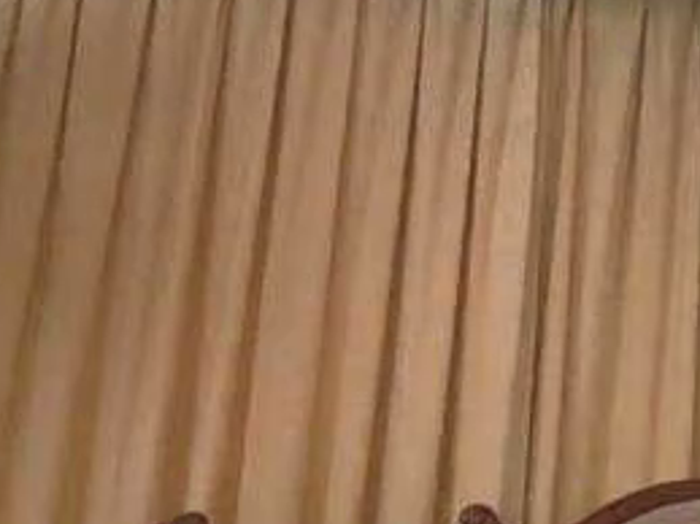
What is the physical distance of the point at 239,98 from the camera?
267.7 centimetres

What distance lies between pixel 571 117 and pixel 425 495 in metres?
1.04

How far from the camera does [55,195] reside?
2.57 m

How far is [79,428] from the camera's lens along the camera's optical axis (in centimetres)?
249.7

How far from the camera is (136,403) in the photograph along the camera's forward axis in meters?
2.52

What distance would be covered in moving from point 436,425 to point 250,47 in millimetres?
1049

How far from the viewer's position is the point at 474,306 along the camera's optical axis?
8.638 feet

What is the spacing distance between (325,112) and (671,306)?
101.0cm

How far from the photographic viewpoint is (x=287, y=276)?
8.574 feet

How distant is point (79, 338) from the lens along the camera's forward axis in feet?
8.29

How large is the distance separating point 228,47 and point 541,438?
1250 mm

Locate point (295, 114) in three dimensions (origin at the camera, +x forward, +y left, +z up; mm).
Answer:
(2689, 137, 366)

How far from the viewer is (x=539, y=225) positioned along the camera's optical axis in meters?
2.72

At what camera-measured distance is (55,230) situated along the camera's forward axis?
256.0 cm

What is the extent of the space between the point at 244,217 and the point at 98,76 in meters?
0.50

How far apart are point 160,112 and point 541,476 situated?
130.3 centimetres

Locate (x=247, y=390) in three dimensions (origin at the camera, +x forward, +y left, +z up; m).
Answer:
(2.556, 0.249, -0.310)

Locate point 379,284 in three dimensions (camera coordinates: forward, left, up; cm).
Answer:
(263.8, -7.1, -5.8)
